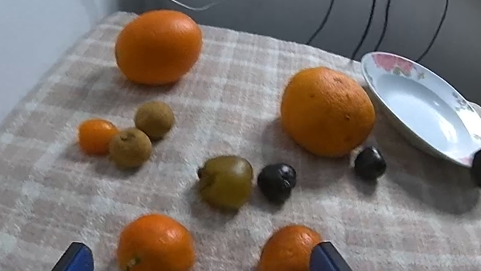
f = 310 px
Does the kiwi have a width larger than 6 cm? (yes/no)
Answer:
No
Which is more close to camera, the kiwi or the stem?
Answer:
It looks like the stem is nearer.
I'd like to know the distance between the kiwi at (227, 181) and the stem at (131, 265).
Answer:
approx 7 cm
